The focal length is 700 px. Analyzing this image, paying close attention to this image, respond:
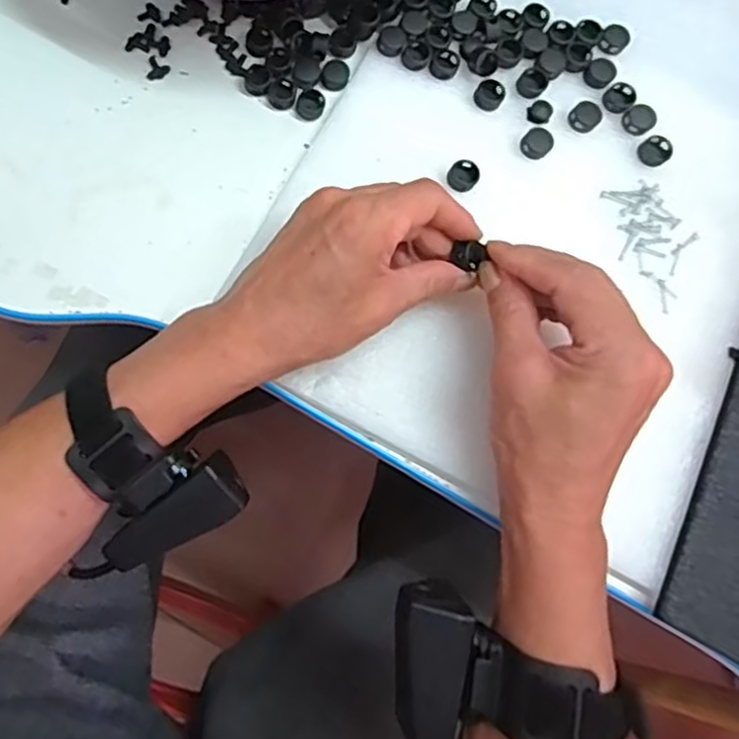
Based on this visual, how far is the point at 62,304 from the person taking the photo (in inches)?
14.54

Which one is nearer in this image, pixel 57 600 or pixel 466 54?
pixel 466 54

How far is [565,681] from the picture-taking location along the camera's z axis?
0.337 m

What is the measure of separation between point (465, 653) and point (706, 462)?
163 millimetres

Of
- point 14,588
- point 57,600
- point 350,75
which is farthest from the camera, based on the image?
point 57,600

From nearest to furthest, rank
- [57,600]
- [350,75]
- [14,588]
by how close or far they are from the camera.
1. [14,588]
2. [350,75]
3. [57,600]

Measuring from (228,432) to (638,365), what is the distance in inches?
32.26

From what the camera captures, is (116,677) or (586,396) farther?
(116,677)

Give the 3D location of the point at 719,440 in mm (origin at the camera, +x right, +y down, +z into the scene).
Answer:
(178, 31, 407)

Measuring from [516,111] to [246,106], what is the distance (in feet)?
0.536

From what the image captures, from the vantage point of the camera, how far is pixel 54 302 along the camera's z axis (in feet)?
1.209

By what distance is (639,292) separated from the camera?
418 mm

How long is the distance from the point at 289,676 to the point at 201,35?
0.434m

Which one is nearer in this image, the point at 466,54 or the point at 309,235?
the point at 309,235

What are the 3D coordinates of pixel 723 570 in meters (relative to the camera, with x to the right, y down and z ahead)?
(0.168, 0.092, 0.395)

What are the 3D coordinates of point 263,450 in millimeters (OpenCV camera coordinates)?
(-160, 110, 1051)

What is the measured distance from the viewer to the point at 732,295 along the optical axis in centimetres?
42.8

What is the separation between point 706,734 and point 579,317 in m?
0.928

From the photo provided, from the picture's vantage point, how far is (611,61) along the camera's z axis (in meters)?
0.429

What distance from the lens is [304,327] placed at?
331 millimetres

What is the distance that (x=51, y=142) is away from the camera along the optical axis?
0.381 meters

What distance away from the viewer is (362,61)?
41.3 centimetres

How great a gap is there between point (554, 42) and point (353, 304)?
8.99 inches
